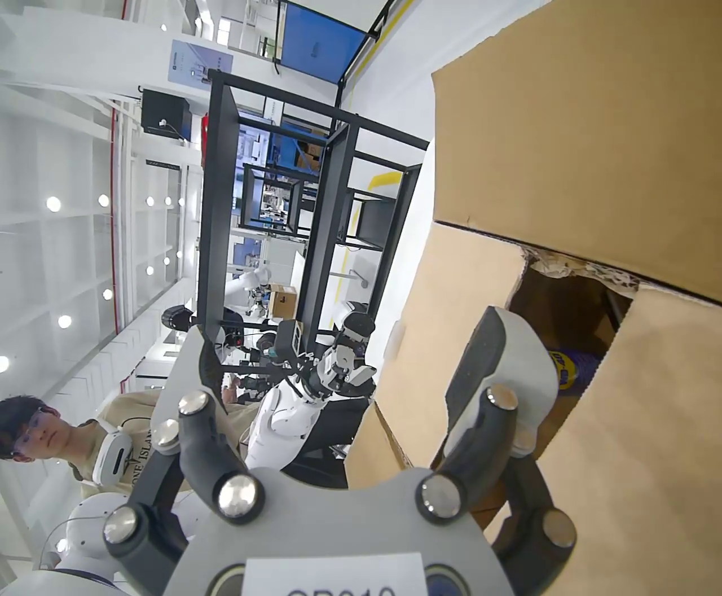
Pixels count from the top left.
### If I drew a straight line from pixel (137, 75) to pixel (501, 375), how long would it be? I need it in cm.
I'd say 423.5cm.

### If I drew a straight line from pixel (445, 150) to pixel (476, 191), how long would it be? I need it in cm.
I'd say 5.2cm.

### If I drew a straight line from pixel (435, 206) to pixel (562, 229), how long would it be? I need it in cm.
I'd say 13.4cm.

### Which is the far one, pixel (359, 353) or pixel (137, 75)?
I'd go with pixel (137, 75).

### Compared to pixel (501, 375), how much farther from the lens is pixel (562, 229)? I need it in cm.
Close to 5.8cm.

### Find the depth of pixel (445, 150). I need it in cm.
It's about 21.5cm away.

